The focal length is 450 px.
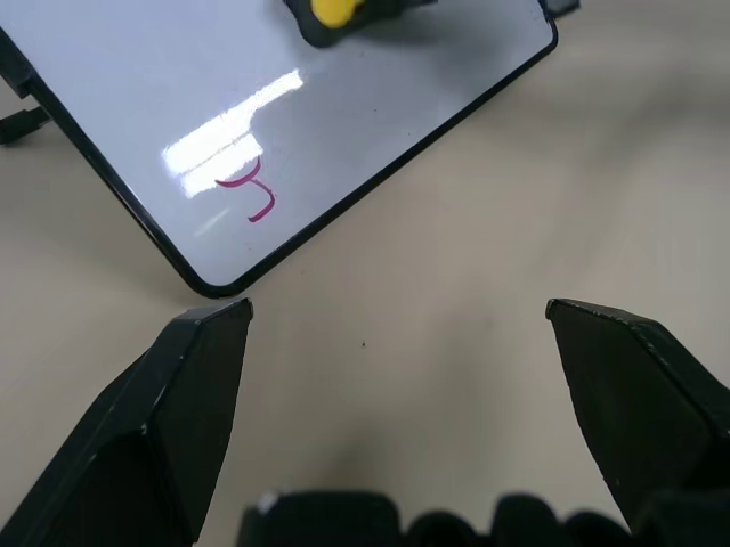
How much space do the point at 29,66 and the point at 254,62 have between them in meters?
0.074

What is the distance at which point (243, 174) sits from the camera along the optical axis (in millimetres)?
170

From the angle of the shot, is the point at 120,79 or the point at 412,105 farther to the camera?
the point at 412,105

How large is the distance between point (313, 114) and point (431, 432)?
13.3cm

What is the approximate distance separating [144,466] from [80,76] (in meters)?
0.139

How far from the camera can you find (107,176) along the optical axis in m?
0.147

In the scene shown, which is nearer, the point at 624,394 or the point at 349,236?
the point at 624,394

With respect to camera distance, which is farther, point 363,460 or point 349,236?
point 349,236

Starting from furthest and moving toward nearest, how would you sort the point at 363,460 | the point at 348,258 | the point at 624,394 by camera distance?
the point at 348,258 → the point at 363,460 → the point at 624,394

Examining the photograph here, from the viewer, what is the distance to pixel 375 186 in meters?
0.200

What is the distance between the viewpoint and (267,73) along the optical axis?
0.178 meters

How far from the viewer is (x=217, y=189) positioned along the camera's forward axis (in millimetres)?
164

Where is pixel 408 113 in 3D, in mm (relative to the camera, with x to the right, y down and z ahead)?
(21, -77, 213)

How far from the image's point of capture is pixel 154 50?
15.7cm

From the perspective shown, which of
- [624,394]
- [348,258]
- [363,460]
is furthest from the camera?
[348,258]

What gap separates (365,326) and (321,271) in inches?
1.14

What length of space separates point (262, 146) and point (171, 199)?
41mm

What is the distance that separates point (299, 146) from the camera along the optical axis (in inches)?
7.19

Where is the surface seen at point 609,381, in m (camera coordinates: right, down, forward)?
(0.043, 0.019, 0.079)

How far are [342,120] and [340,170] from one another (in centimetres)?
2.3

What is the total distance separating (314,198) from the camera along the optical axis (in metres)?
0.183

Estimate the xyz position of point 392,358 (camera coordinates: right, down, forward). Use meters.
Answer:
(0.009, 0.028, 0.150)

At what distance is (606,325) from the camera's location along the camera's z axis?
0.265ft
